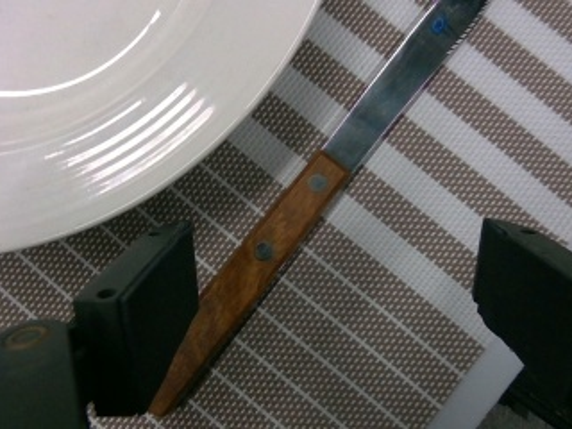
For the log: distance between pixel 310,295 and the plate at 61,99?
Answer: 10.2 cm
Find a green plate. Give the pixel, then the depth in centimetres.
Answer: I don't see the green plate anywhere in the frame.
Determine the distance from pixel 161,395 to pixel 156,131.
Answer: 8.5 cm
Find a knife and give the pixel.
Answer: 320,188
